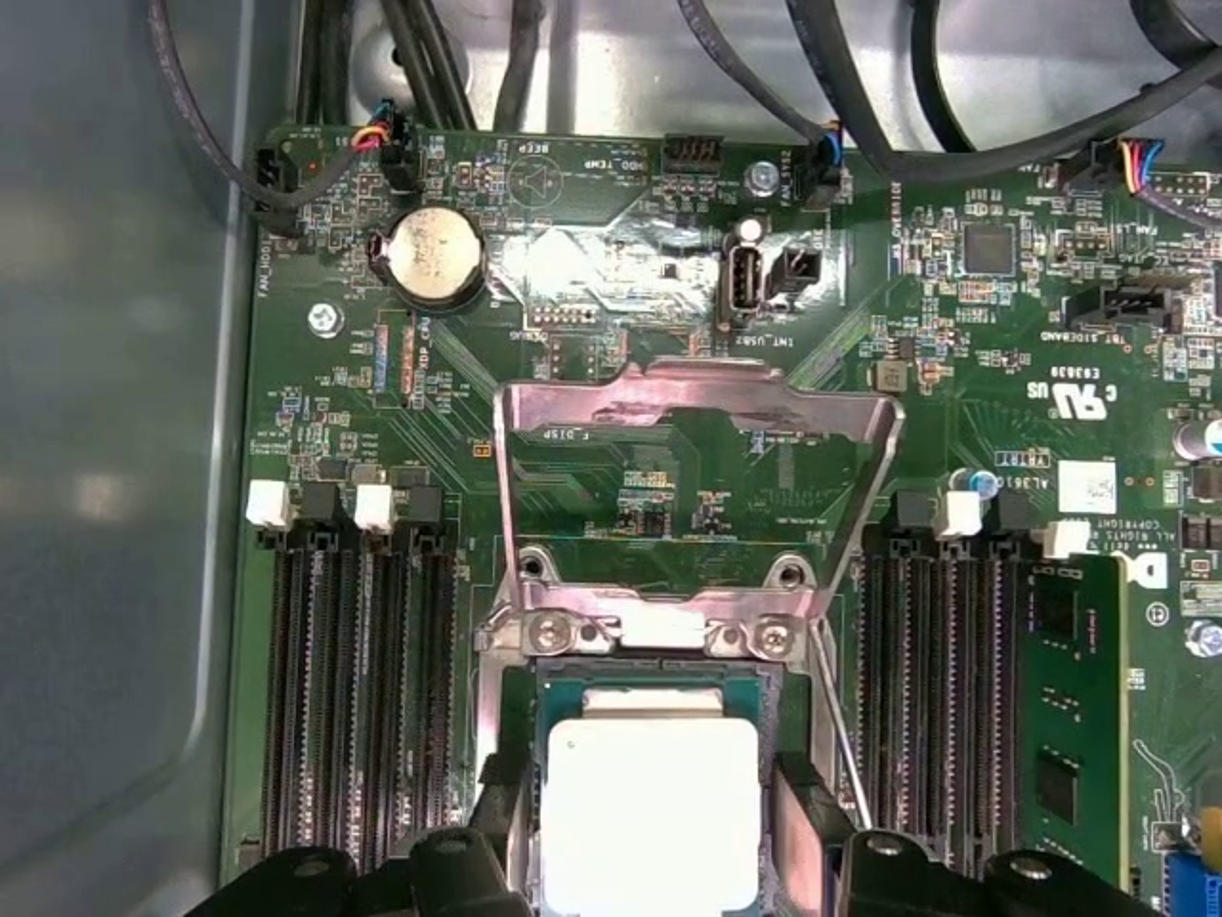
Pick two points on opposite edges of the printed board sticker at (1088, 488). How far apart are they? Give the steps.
Actual size ≈ 1.3 cm
Opposite edges: (1058, 488), (1116, 488)
Size in the image = 1116 − 1058 = 58 px
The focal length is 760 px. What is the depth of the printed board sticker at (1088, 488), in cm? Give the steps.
Distance from the camera = focal length × actual size ÷ size in the image = 760 × 1.3 ÷ 58 = 17.0 cm
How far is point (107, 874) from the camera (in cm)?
12.4
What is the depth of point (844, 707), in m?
0.16
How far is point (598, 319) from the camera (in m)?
0.17
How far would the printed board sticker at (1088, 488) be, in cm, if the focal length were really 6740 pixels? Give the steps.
Distance from the camera = focal length × actual size ÷ size in the image = 6740 × 1.3 ÷ 58 = 151.1 cm
